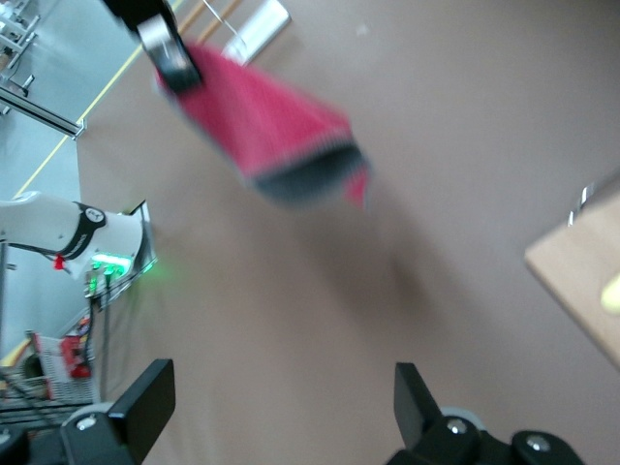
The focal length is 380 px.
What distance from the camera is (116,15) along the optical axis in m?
0.357

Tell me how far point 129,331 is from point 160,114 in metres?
0.569

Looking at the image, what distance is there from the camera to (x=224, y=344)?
656 millimetres

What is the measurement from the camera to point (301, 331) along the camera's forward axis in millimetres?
580

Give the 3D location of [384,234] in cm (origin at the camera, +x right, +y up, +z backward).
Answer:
(10.5, -0.1, -55.2)

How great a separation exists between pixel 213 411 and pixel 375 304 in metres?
0.338

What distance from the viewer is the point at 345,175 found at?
1.113 ft

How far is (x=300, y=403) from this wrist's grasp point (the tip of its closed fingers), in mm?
427

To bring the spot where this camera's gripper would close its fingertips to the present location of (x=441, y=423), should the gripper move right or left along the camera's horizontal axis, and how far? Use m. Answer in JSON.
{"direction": "right", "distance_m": 0.048}

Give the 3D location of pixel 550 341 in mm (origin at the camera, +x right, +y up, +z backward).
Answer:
(262, -118, -409)

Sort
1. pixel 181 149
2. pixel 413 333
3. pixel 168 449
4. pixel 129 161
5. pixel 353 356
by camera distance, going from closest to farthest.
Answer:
pixel 413 333
pixel 353 356
pixel 168 449
pixel 181 149
pixel 129 161

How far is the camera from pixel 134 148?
1.033 meters

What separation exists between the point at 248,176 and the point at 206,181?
19.86 inches

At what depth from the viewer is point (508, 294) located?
44.4 centimetres

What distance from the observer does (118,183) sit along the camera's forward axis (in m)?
1.025

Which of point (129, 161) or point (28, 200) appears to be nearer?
point (28, 200)

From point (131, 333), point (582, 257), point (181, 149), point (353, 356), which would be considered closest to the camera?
point (582, 257)

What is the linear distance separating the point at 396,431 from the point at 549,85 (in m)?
0.487

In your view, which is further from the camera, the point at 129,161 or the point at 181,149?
the point at 129,161

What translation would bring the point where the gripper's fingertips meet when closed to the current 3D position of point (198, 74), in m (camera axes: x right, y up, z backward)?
(-0.099, 0.214, -0.195)

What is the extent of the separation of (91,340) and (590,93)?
105.5 cm

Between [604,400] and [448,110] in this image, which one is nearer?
[604,400]

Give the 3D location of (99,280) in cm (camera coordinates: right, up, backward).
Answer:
(-52.4, -11.4, -91.5)

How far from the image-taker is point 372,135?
613 millimetres

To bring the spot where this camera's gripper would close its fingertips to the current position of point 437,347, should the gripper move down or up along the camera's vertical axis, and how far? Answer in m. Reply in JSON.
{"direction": "down", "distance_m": 0.083}

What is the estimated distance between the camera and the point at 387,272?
0.533 m

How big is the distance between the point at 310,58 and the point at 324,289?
18.43 inches
